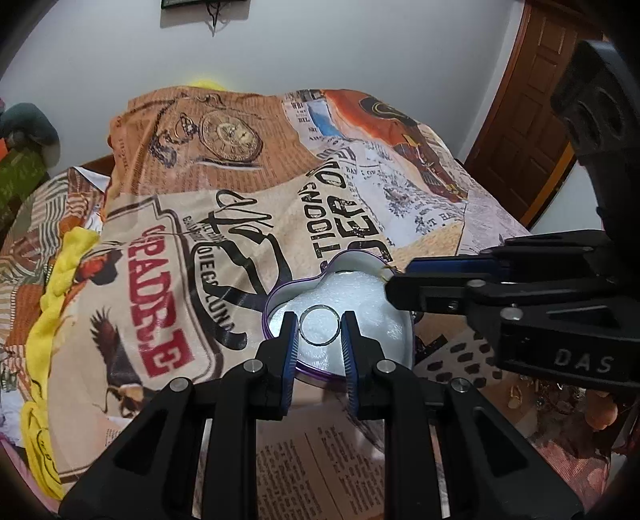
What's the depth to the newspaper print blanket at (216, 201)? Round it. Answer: Approx. 33 centimeters
